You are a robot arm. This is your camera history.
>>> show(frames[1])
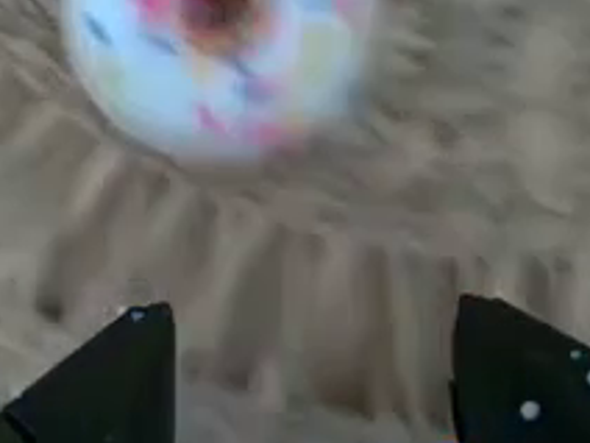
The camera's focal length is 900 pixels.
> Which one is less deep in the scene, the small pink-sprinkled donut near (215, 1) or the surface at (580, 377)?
The surface at (580, 377) is closer to the camera.
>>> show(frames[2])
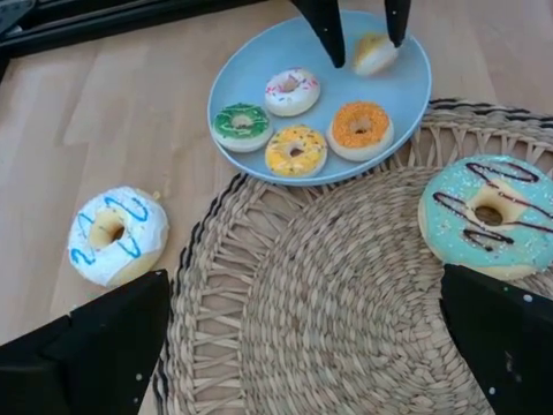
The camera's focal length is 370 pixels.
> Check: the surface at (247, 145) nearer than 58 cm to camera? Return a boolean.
true
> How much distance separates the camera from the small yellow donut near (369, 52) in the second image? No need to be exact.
Roughly 31 cm from the viewpoint.
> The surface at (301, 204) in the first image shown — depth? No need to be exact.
It's 15 cm away.
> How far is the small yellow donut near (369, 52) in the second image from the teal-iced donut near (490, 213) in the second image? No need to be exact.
Around 16 cm, point to point.
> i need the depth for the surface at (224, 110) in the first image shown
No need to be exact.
13 cm or so.
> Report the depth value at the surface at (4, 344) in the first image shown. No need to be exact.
14 cm.
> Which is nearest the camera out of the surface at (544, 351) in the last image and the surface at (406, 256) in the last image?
The closer one is the surface at (544, 351) in the last image.
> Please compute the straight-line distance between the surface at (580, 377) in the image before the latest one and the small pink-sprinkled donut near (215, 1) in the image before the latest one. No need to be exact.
About 7 cm.
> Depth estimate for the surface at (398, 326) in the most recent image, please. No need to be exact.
It's 24 cm away.
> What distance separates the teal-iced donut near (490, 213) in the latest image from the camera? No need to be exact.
That's 25 cm.
